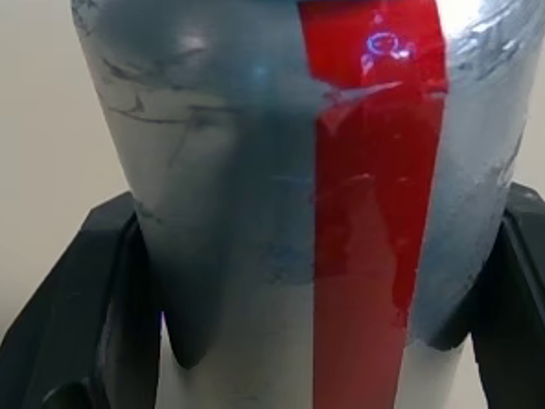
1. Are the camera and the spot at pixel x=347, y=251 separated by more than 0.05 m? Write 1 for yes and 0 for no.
1
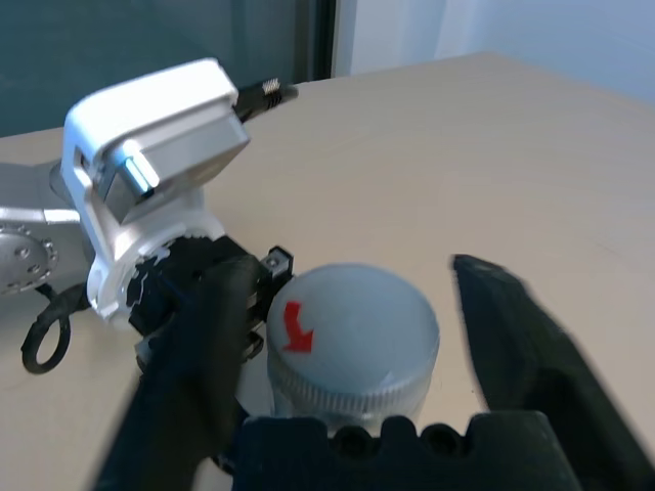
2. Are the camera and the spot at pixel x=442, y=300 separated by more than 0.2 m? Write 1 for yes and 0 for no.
1
